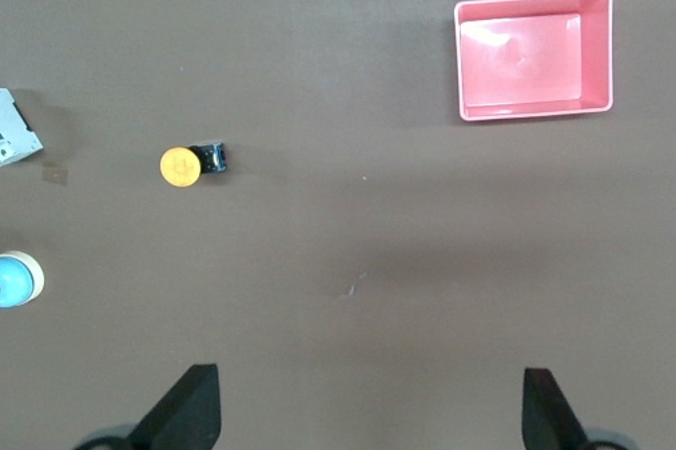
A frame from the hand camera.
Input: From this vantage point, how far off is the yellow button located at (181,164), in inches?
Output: 19.7 inches
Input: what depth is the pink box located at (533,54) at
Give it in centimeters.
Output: 54.8 centimeters
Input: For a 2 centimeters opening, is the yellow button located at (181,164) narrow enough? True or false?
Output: false
